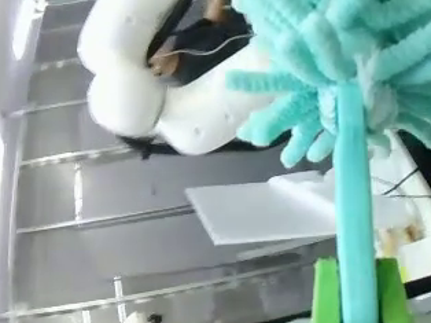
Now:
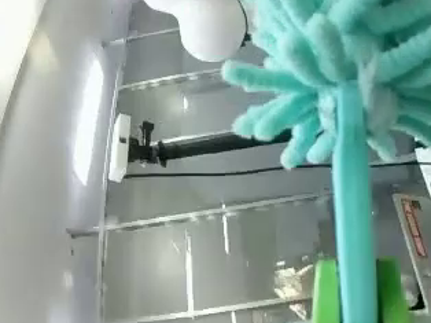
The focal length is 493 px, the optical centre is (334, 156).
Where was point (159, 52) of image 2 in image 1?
[58, 128]
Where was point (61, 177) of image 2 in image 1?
out of view
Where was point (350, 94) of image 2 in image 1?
moved
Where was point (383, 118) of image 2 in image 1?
moved
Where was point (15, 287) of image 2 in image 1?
out of view
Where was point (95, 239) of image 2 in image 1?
out of view
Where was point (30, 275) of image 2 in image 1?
out of view
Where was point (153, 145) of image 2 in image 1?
out of view
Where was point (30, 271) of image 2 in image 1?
out of view
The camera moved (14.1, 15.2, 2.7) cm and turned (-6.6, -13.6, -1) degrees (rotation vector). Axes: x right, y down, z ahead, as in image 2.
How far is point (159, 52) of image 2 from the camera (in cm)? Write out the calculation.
Match in image 1: (58, 128)
Lens distortion: too large to triangulate
Depth ≈ 367.3 cm
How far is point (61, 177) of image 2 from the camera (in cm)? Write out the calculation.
Match in image 1: out of view, so can't triangulate
Depth ≈ 261.7 cm
